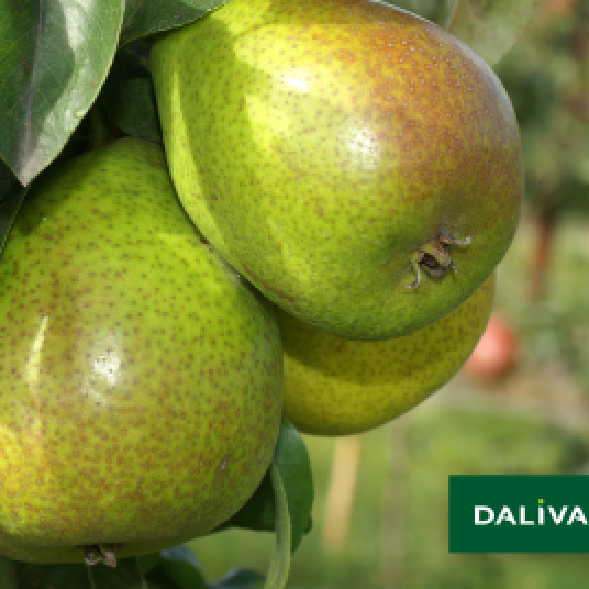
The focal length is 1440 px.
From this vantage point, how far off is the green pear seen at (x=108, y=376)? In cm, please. 30.4 cm.
